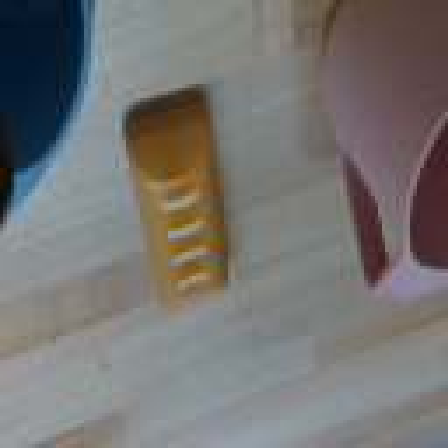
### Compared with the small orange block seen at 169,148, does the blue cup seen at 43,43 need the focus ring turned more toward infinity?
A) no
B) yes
A

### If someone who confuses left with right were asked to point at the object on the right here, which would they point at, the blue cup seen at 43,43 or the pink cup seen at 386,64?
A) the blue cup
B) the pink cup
A

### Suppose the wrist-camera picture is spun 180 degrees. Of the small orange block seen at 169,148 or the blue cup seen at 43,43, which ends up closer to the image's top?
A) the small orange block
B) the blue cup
A

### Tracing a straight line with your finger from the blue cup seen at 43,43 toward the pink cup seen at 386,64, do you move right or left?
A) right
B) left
A

